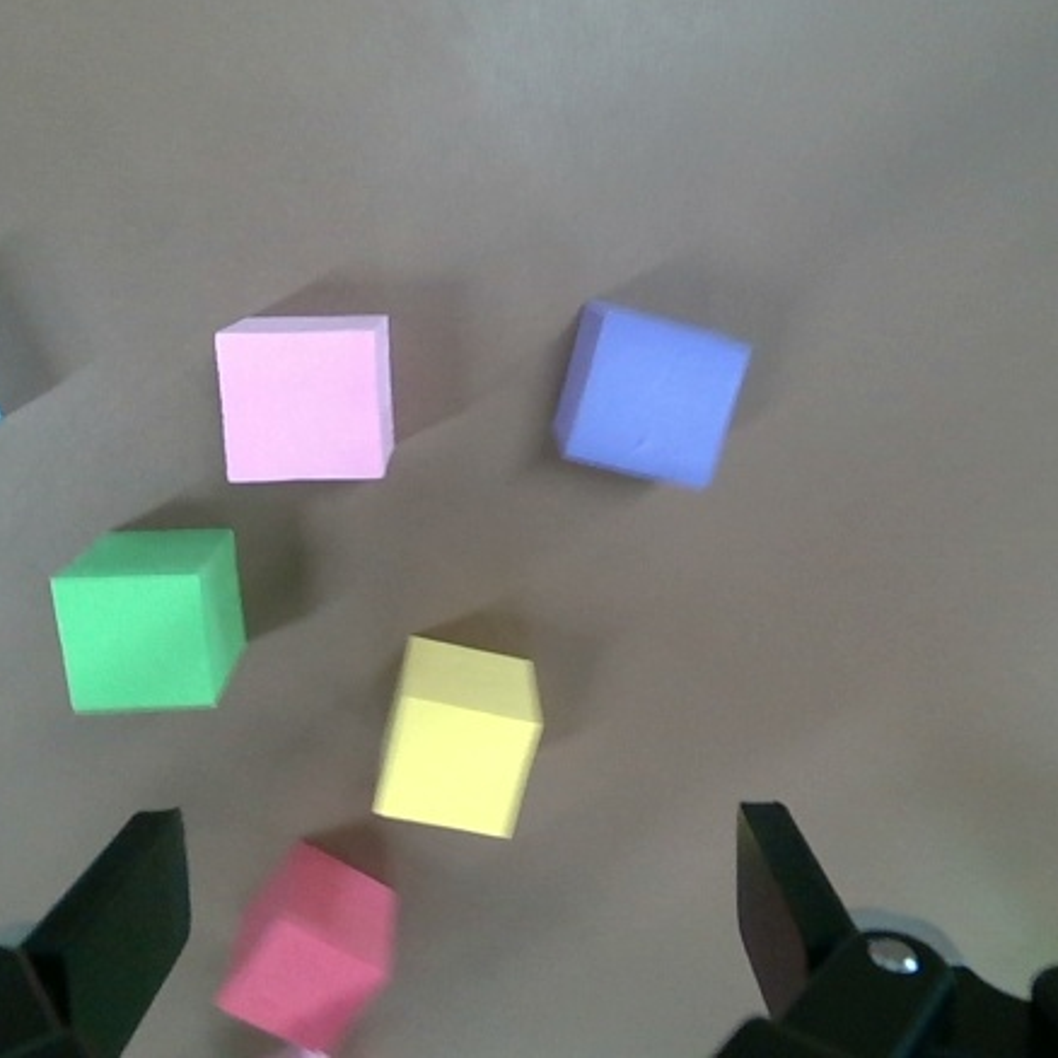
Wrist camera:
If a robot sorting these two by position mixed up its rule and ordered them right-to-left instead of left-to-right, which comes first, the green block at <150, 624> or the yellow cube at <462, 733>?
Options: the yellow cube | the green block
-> the yellow cube
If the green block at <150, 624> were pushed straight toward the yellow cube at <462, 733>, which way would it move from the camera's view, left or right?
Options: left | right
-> right
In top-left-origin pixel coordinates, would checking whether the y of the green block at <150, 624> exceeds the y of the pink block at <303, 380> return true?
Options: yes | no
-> yes
